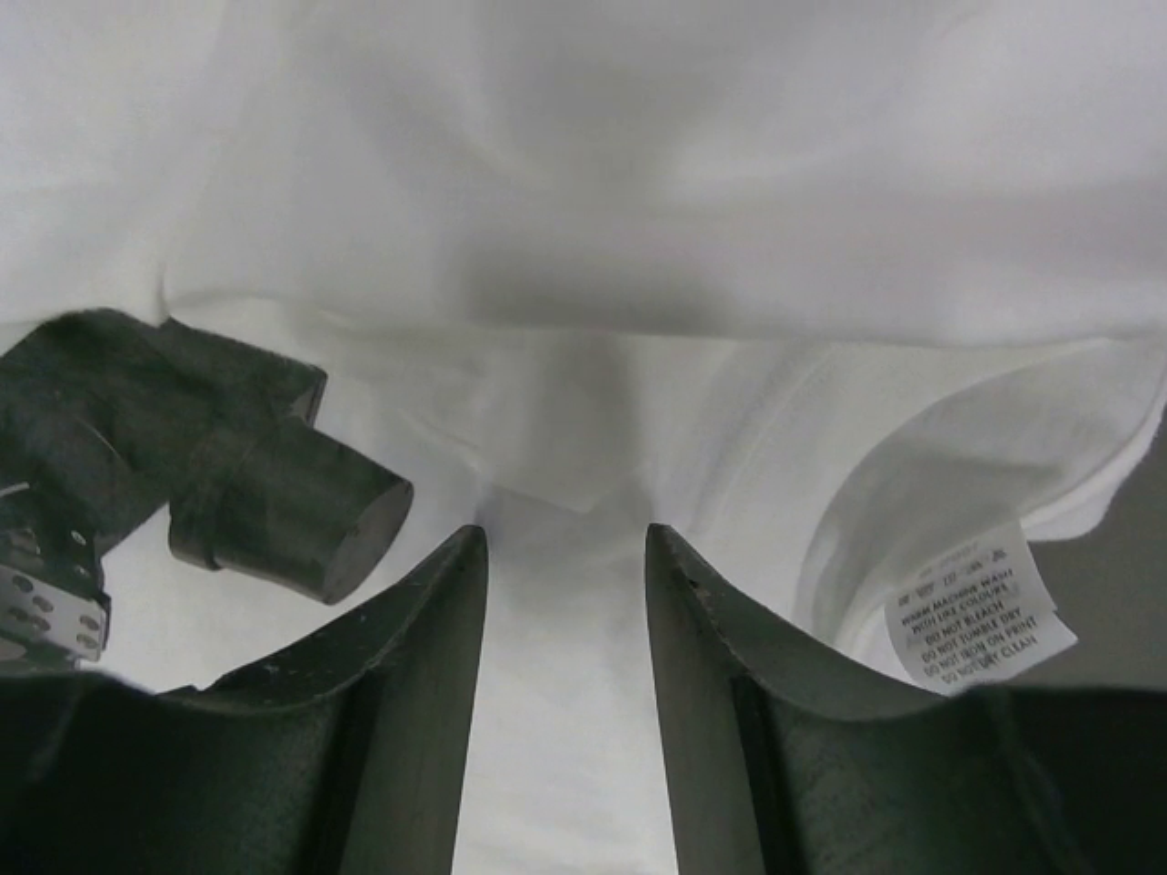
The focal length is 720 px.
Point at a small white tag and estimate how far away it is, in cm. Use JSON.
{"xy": [974, 620], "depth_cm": 12.4}
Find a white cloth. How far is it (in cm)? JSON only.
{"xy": [451, 201], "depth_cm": 9.3}
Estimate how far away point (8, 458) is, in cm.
13.1
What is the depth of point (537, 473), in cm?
14.6
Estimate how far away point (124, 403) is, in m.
0.13
